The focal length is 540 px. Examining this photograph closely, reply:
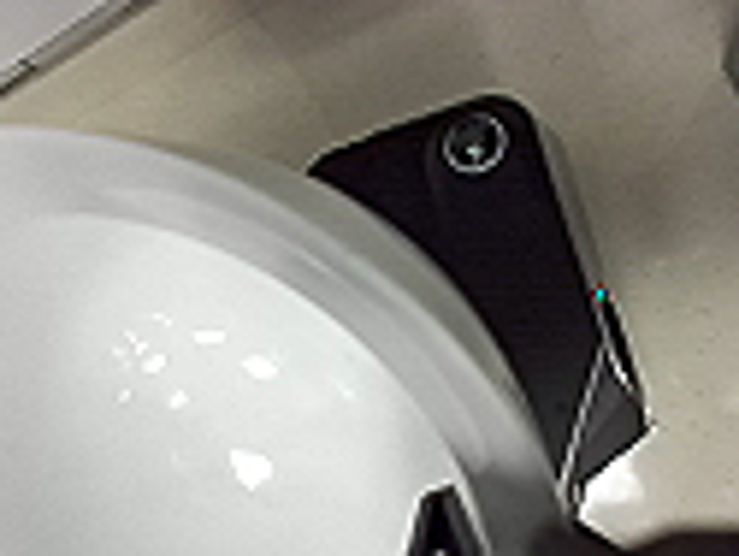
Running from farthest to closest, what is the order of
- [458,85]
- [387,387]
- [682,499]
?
[458,85], [682,499], [387,387]

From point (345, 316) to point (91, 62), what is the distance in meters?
1.223

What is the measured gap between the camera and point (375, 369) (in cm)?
17.1

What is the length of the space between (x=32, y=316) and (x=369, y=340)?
112 millimetres

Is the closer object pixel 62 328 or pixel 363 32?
pixel 62 328

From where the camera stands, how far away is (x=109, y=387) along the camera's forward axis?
0.178 m

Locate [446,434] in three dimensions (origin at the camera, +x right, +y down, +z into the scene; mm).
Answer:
(21, 42, 143)

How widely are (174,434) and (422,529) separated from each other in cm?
9.0

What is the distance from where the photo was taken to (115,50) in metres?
1.104

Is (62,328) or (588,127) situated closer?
(62,328)

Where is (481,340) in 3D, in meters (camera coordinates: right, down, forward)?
(0.031, 0.017, 0.147)

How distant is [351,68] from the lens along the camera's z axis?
882mm

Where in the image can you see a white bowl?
[156, 369]

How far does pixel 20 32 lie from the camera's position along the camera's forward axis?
1.063m

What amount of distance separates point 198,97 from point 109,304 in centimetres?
92.5

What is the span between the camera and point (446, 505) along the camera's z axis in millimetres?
139

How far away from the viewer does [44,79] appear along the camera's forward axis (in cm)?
118.0

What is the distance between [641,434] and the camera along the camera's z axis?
45.6cm
